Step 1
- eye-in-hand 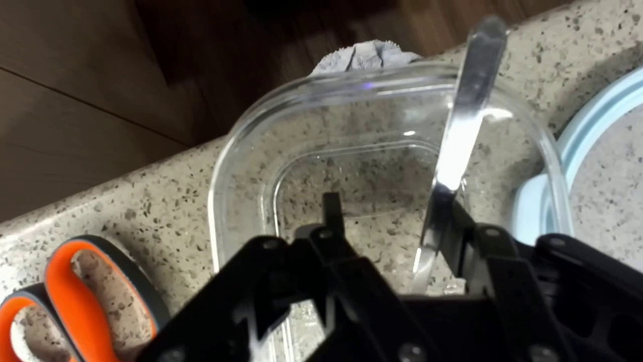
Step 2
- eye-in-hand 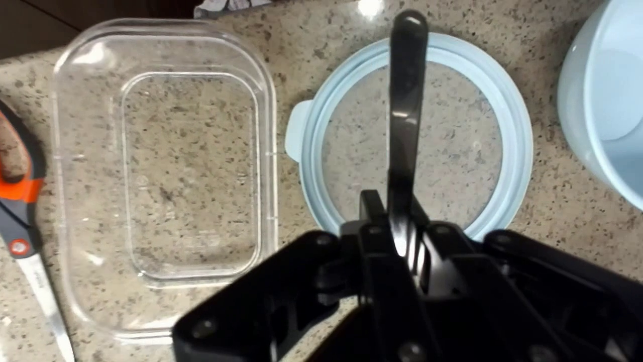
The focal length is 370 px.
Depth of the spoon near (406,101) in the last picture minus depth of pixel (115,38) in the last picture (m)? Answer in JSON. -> {"answer_m": -0.14}
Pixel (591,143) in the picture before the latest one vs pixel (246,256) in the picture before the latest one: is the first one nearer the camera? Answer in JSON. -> {"answer": false}
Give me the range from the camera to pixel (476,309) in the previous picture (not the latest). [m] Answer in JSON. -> {"answer_m": 0.09}
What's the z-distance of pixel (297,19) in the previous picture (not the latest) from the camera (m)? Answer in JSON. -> {"answer_m": 1.05}
